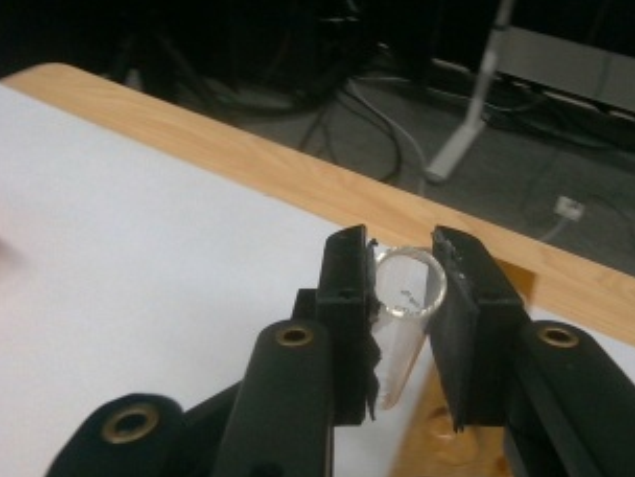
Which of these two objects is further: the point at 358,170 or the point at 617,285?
the point at 358,170

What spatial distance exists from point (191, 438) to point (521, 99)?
209.1 cm

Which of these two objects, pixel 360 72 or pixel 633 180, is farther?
pixel 360 72

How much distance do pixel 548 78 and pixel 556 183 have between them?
346mm

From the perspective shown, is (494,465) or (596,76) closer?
(494,465)

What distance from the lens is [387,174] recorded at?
1493 millimetres

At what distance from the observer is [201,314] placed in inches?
12.35

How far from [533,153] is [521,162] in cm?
8.5

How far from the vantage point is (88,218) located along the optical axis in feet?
1.233

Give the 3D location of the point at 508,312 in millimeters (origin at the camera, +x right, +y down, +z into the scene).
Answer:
(31, 12, 71)

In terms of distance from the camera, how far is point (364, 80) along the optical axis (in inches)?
76.17

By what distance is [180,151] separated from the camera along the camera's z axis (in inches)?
18.79

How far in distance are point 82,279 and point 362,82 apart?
5.782 feet

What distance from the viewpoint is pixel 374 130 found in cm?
166.7

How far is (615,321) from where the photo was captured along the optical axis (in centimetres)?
34.0

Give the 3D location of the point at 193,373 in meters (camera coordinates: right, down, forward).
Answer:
(-0.075, 0.083, 0.283)

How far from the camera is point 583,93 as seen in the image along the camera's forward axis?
4.593 feet

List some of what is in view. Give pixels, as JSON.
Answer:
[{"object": "clear glass test tube", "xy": [404, 306]}]
